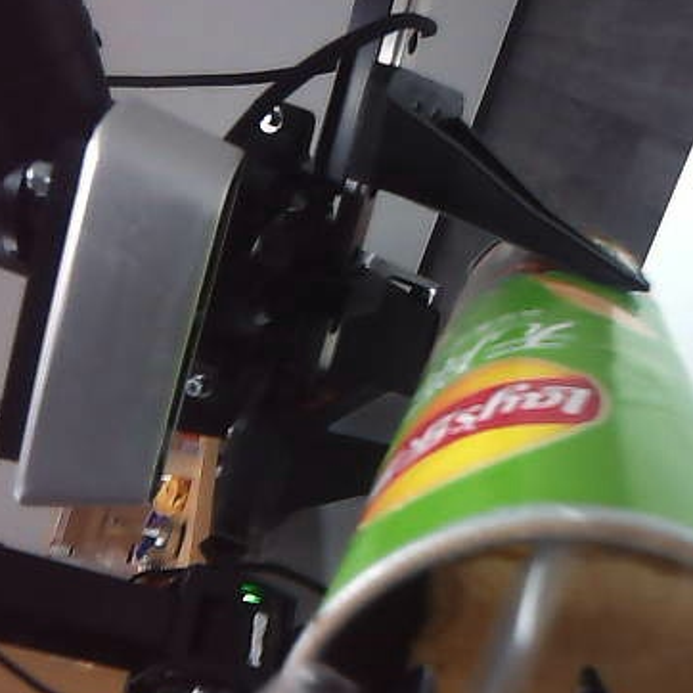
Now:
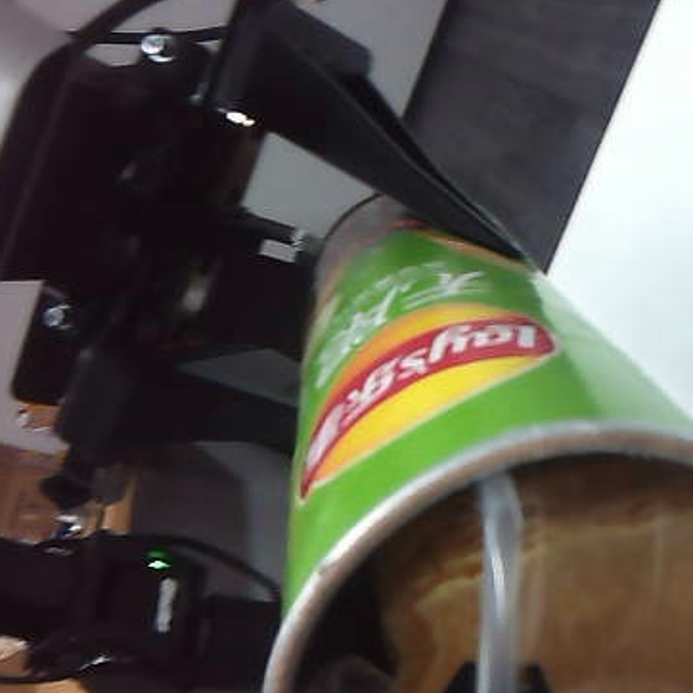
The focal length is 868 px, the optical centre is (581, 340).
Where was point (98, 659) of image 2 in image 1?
[193, 691]
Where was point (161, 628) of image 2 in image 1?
[253, 663]
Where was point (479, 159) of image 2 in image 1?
[542, 182]
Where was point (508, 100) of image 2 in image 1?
[570, 123]
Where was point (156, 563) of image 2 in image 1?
[248, 597]
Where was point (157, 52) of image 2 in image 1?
[270, 125]
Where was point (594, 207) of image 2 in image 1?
[673, 240]
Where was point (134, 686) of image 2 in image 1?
out of view
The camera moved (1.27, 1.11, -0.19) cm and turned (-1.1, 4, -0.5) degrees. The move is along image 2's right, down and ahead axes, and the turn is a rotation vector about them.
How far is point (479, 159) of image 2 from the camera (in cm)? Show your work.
Same point in image 1: (542, 182)
Lens distortion: small
With the camera's turn undone = (542, 182) rotated by (1.1, -4, 0.5) degrees = (482, 163)
Disparity in y = 163 − 159 = 4 px, too small to triangulate
Depth by eye ≈ 282.3 cm
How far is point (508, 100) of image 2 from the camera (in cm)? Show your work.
Same point in image 1: (570, 123)
Lens distortion: small
With the camera's turn undone = (570, 123) rotated by (1.1, -4, 0.5) degrees = (511, 104)
Disparity in y = 104 − 100 = 4 px, too small to triangulate
Depth by eye ≈ 272.5 cm
